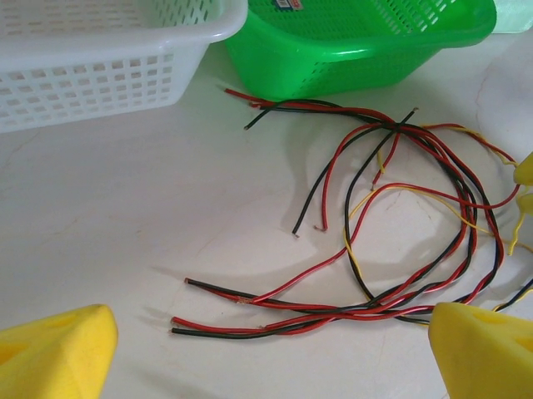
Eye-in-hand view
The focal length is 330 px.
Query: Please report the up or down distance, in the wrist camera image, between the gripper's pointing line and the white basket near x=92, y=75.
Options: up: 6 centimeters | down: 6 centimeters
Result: up: 6 centimeters
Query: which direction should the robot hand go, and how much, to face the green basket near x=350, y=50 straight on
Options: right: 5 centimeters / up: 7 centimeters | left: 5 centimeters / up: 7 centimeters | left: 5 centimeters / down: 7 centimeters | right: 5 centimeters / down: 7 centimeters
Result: right: 5 centimeters / up: 7 centimeters
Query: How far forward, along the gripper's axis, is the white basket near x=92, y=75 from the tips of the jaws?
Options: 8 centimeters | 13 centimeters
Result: 13 centimeters
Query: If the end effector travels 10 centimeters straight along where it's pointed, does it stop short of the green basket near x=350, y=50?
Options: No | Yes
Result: Yes
